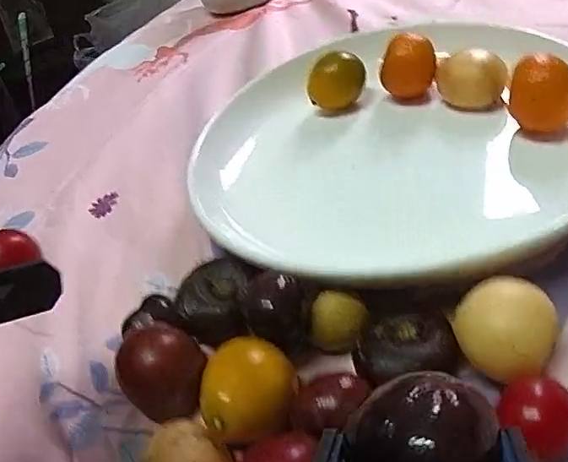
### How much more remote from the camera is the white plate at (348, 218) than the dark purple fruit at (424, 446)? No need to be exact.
175 mm

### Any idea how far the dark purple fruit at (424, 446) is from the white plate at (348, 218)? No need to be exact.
182 mm

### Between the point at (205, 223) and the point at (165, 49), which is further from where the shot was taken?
the point at (165, 49)

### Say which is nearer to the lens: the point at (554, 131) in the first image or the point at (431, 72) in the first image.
the point at (554, 131) in the first image

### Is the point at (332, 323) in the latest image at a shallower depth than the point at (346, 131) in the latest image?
yes

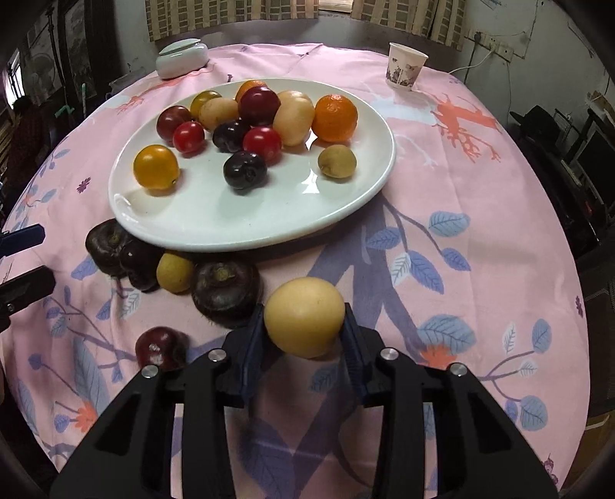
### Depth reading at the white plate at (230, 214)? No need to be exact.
157 mm

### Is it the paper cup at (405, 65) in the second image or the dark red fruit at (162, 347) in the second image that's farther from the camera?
the paper cup

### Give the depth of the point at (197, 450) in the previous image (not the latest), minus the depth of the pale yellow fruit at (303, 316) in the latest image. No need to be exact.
69 mm

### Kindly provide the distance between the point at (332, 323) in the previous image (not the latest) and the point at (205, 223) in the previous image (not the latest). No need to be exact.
86 mm

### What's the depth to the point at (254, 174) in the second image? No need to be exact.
158 mm

